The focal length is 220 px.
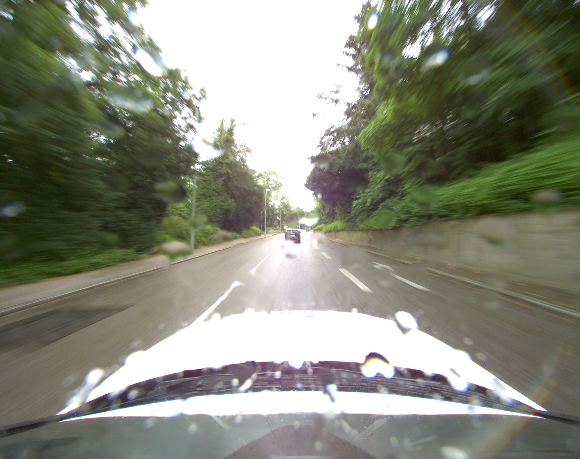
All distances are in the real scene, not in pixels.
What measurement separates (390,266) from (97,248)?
12.2m

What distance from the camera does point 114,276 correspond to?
7610 millimetres

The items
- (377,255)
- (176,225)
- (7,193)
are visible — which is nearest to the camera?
(7,193)

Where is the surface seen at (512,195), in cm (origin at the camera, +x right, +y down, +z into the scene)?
(614, -91, 610)

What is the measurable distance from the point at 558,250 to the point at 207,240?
21008 mm

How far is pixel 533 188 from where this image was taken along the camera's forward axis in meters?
5.57

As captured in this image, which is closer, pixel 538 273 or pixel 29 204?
pixel 538 273

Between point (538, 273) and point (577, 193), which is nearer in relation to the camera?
point (577, 193)

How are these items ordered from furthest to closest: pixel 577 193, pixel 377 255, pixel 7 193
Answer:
pixel 377 255, pixel 7 193, pixel 577 193

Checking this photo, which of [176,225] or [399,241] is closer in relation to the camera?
[399,241]

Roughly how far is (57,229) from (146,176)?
4.63m

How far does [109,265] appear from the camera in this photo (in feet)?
31.4

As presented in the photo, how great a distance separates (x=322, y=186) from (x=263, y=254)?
1158 cm

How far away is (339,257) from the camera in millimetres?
11426

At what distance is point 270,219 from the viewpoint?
63.4m

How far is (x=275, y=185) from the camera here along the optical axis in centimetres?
7309

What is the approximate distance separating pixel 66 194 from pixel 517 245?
47.0 ft

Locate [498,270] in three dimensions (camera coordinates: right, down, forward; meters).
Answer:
(6.16, 1.26, 6.55)

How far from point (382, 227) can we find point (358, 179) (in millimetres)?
5377

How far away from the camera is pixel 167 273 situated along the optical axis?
8.24 meters

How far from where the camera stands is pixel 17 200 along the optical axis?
242 inches

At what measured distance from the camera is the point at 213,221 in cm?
2607

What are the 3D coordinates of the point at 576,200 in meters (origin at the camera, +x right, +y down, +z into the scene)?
(6.48, -0.62, 4.99)
